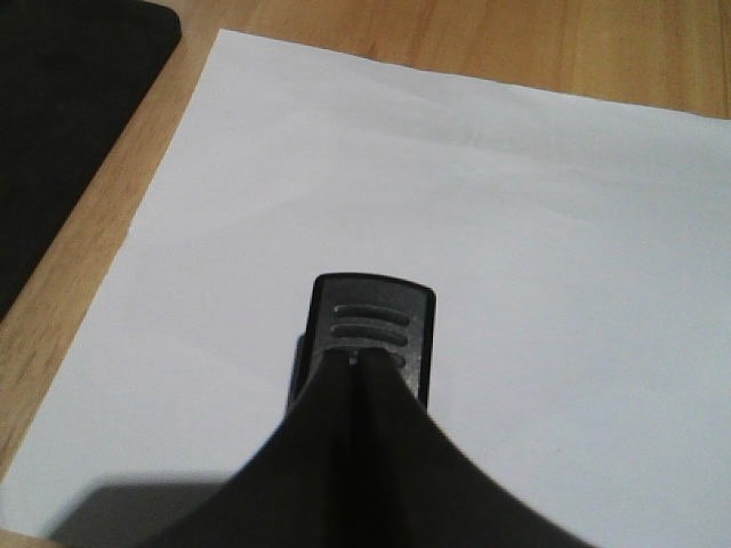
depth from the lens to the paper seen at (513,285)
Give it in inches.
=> 8.5in from the camera.
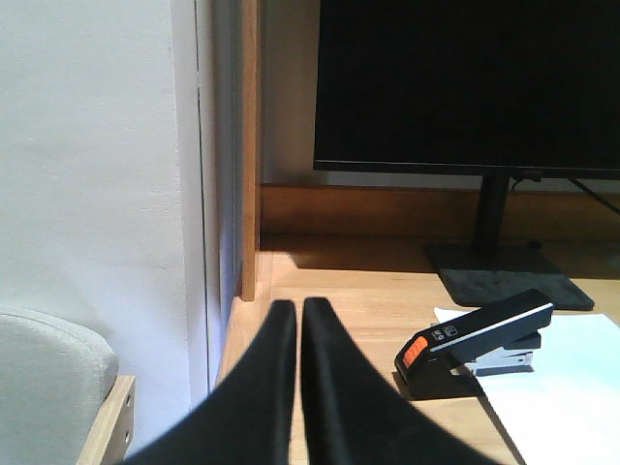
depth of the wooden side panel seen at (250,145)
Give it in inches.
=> 20.2in from the camera.
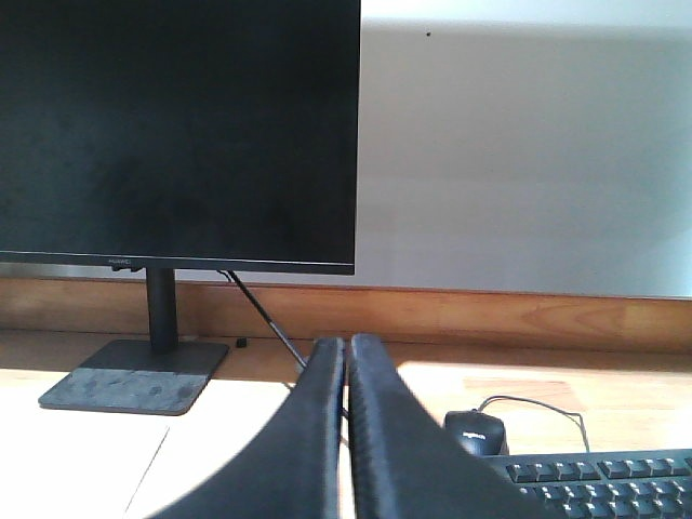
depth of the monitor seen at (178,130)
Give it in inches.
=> 23.2in from the camera.
